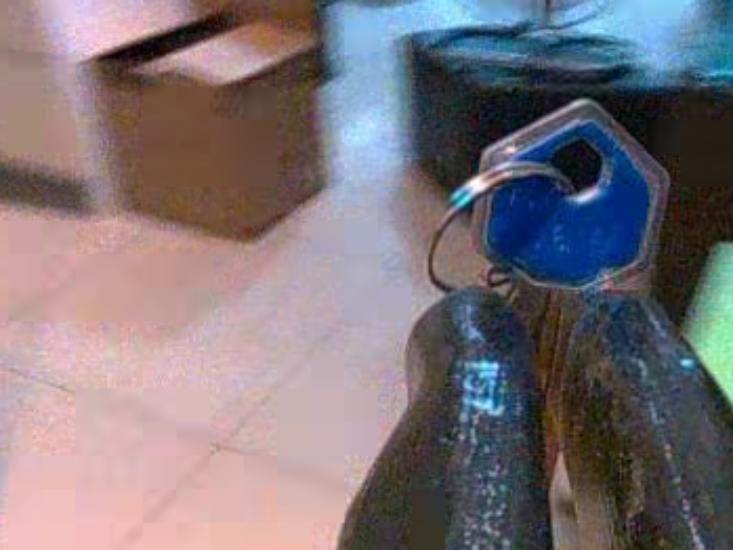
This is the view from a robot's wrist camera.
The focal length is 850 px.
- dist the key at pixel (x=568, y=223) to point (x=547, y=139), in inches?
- 0.5 inches.
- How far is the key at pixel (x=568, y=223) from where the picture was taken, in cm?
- 10.2 centimetres.
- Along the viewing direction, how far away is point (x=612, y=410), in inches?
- 2.8 inches.
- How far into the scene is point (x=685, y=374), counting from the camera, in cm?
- 7.3 centimetres.
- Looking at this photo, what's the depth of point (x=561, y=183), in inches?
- 4.1 inches.
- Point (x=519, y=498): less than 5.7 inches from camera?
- Yes.
